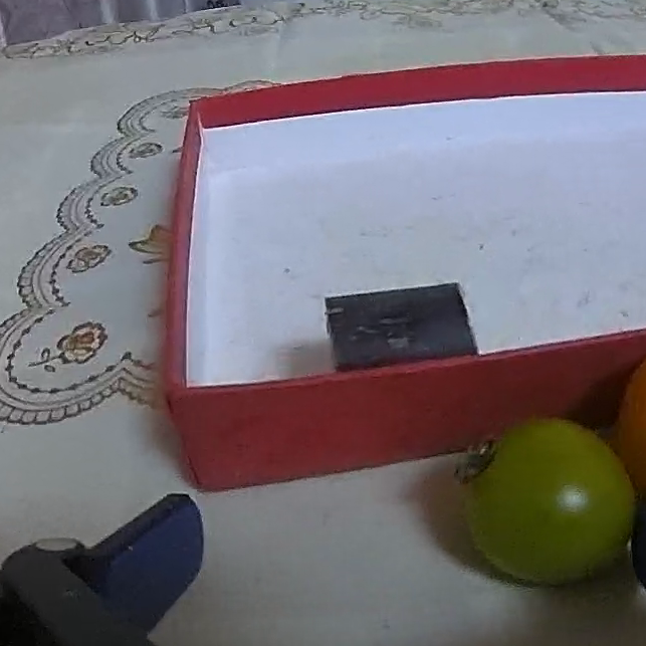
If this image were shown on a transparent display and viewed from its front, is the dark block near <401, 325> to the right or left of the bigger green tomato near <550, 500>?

left

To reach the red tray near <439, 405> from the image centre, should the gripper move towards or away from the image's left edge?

away from

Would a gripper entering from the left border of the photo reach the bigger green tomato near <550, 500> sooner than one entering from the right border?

no

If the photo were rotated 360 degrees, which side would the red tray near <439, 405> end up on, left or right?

right

